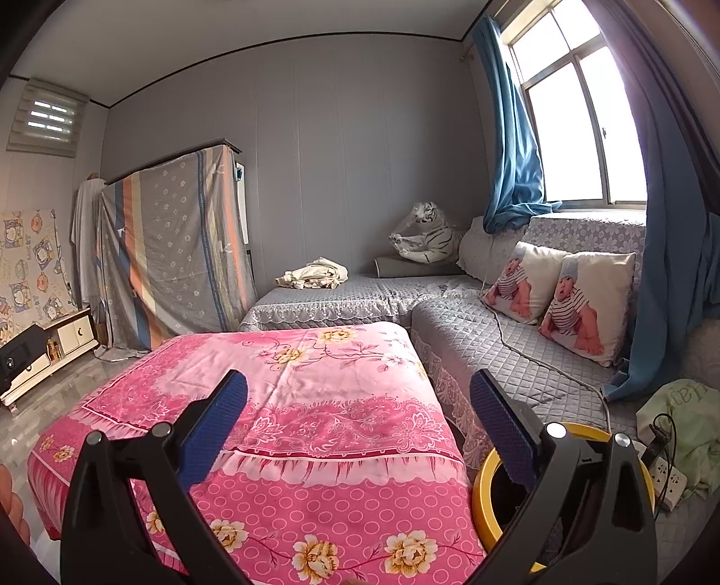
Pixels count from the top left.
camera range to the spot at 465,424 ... 0.70 m
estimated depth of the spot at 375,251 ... 2.44 m
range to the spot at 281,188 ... 2.29 m
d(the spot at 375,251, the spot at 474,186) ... 1.16 m
